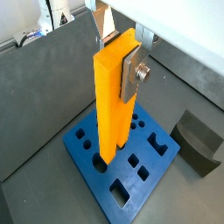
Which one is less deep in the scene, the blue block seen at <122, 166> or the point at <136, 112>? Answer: the blue block seen at <122, 166>
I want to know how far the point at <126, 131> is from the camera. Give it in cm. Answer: 22.8 cm
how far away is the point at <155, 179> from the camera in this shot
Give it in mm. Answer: 326 mm
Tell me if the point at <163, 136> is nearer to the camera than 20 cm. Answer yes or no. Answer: no
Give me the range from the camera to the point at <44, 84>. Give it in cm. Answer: 38.8 cm
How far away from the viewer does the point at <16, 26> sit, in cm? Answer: 64.4 cm
